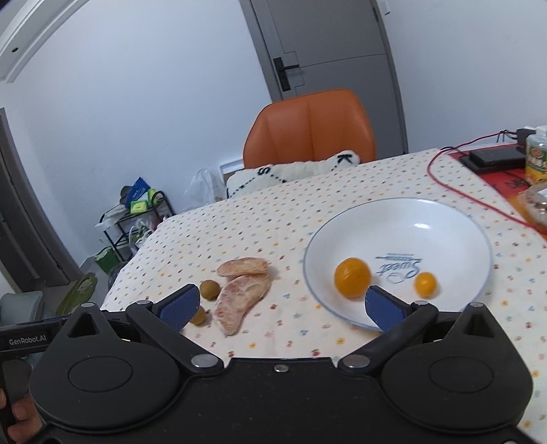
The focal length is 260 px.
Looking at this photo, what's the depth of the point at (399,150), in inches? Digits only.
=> 67.0
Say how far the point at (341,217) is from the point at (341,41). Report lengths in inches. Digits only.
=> 62.5
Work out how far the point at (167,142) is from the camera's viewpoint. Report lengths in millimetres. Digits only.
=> 1717
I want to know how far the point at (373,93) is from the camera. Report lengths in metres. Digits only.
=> 1.512
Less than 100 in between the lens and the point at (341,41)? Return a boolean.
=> true
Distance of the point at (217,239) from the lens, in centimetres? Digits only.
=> 45.4
